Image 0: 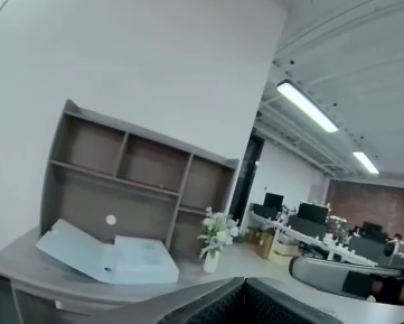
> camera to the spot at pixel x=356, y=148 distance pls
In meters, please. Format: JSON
{"result_m": 2.71}
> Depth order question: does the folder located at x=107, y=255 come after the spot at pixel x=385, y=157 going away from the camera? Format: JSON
{"result": false}
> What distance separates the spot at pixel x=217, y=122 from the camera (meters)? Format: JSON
{"result_m": 1.03}
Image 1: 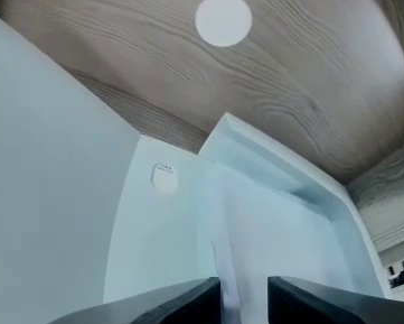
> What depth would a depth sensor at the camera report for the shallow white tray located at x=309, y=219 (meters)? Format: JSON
{"result_m": 0.18}
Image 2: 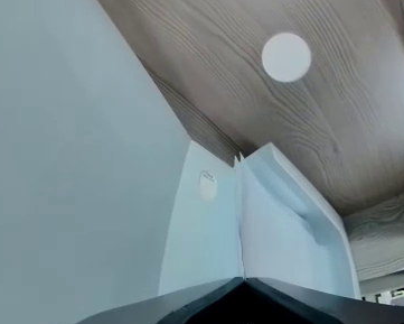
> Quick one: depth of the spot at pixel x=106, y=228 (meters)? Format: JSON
{"result_m": 0.08}
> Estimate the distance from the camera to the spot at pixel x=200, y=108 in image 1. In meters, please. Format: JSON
{"result_m": 0.20}
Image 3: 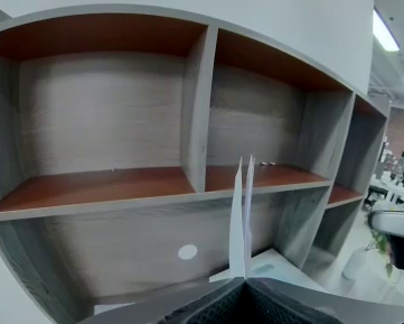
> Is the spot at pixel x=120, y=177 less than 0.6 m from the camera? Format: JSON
{"result": true}
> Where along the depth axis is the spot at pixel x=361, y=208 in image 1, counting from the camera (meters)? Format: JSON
{"result_m": 0.19}
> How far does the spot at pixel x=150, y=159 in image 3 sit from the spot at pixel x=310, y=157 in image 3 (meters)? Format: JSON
{"result_m": 0.37}
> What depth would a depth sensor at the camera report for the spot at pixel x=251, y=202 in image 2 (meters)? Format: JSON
{"result_m": 0.16}
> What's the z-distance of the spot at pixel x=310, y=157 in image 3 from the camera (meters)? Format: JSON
{"result_m": 0.38}
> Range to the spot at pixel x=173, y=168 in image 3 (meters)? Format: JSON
{"result_m": 0.32}
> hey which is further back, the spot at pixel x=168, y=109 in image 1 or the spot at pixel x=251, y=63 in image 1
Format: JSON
{"result": "spot at pixel x=168, y=109 in image 1"}
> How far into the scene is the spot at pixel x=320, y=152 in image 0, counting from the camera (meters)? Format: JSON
{"result_m": 3.38}
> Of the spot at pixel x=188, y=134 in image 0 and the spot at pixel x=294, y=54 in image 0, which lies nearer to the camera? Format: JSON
{"result": "spot at pixel x=188, y=134 in image 0"}
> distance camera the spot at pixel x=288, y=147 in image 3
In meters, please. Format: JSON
{"result_m": 0.41}
